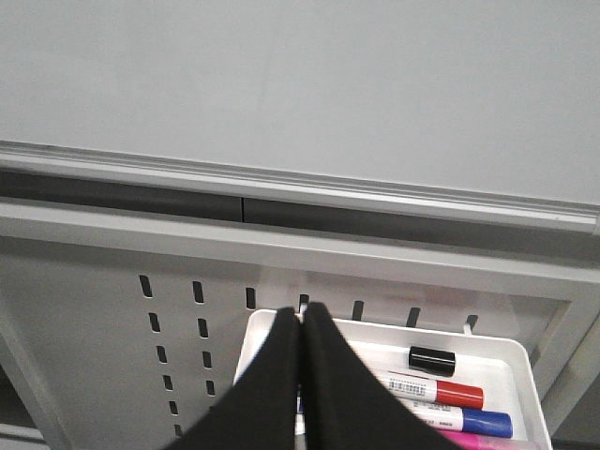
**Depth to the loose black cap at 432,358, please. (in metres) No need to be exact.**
~0.34 m

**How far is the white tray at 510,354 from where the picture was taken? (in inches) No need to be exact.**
~13 in

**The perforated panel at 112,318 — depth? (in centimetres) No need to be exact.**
~38 cm

